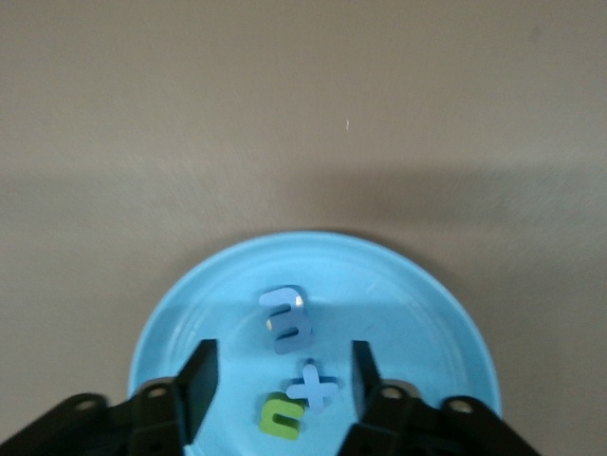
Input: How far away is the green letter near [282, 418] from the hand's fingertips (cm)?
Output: Estimated at 7.3 cm.
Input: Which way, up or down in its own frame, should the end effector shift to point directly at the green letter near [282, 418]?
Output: Shift down.
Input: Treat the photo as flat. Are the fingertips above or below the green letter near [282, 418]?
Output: The fingertips appear above the green letter near [282, 418] in the photo.
